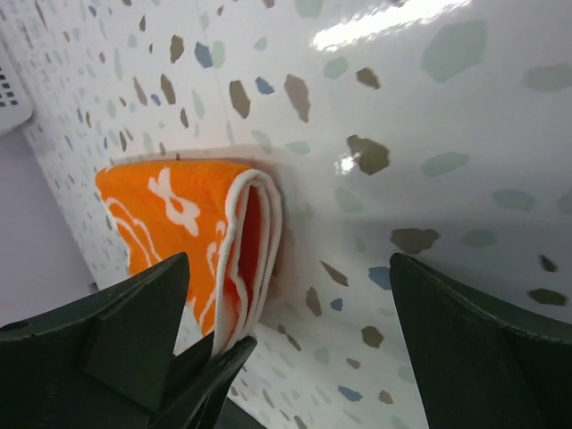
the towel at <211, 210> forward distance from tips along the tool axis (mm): 55
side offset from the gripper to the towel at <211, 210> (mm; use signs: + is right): -47
